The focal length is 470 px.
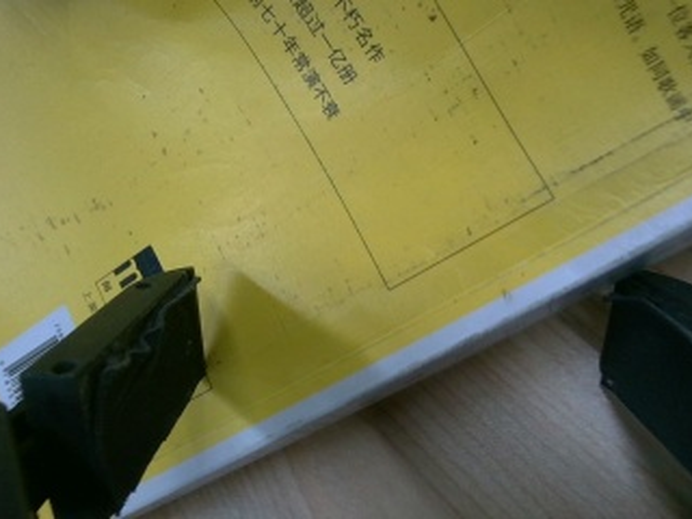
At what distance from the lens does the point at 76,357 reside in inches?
2.46

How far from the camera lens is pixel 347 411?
4.24 inches

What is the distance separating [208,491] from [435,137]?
97 millimetres

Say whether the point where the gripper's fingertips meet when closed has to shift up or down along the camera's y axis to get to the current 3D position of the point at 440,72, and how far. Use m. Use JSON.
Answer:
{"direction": "up", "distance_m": 0.042}

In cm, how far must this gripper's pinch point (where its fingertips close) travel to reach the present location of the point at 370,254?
2.3

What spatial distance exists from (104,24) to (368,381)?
0.106m

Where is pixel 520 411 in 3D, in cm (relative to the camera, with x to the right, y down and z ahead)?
(3.8, 3.3, 10.0)

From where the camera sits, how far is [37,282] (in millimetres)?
121

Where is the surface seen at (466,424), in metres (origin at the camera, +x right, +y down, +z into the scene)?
(0.027, 0.037, 0.103)

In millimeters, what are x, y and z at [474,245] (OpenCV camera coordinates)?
(24, -3, 86)

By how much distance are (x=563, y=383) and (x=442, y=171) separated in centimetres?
5.3

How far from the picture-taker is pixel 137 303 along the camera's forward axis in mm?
77

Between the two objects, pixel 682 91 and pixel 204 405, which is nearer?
pixel 682 91

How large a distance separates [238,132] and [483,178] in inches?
2.07

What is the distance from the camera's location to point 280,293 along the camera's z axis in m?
0.097

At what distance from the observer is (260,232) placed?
0.099 metres

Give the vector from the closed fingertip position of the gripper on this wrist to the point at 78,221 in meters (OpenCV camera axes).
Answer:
(-0.078, -0.016, 0.005)

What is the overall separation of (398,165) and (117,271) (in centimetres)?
7.0

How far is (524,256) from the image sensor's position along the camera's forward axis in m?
0.083

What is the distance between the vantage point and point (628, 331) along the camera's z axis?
74 millimetres

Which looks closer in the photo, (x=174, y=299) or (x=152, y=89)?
(x=174, y=299)

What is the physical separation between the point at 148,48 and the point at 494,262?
92mm

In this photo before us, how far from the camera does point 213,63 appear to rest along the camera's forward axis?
10.5cm

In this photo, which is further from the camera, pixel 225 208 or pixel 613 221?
pixel 225 208

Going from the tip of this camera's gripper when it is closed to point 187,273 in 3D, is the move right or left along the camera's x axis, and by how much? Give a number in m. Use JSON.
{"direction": "left", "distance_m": 0.042}
